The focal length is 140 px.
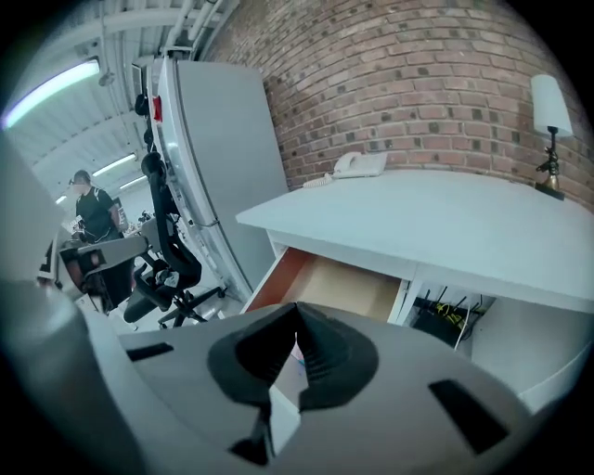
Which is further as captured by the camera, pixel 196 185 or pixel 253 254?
pixel 253 254

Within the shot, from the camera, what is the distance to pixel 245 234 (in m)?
0.699

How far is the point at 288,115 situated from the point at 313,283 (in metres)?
0.894

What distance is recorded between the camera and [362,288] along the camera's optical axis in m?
0.309

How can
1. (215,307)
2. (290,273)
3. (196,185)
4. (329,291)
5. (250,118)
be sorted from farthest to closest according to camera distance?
1. (215,307)
2. (250,118)
3. (196,185)
4. (290,273)
5. (329,291)

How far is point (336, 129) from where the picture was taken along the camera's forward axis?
0.569m

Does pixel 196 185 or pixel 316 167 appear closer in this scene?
pixel 196 185

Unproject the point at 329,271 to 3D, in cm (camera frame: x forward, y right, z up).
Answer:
(38.2, 9.6, -10.0)

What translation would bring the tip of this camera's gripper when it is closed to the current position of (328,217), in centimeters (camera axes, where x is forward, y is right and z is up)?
(8.2, 5.1, 7.8)

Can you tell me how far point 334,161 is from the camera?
665mm

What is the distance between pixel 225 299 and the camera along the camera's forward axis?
1055 millimetres

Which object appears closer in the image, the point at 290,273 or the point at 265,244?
the point at 290,273

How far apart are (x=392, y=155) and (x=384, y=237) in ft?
1.942

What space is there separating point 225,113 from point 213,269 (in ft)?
3.575

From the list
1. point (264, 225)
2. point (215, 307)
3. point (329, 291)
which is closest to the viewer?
point (264, 225)

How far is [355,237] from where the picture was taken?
5.04 inches

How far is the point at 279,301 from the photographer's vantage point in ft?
1.264

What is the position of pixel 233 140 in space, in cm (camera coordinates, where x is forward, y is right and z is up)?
(56.0, -29.7, 45.3)

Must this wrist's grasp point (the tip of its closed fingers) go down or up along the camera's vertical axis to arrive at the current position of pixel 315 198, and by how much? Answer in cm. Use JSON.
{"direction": "up", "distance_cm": 13.5}

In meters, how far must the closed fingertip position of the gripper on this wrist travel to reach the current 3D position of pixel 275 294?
0.289

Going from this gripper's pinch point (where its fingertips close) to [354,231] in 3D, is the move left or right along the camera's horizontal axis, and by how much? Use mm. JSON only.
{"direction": "right", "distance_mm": 68}

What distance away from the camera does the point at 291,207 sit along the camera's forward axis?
0.888ft

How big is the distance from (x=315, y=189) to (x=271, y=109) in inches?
30.88

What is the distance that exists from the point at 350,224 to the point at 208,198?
602 mm

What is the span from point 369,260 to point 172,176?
119.2 cm

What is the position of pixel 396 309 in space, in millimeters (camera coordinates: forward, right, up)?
(177, 157, -115)

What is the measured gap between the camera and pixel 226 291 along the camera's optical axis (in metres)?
1.110
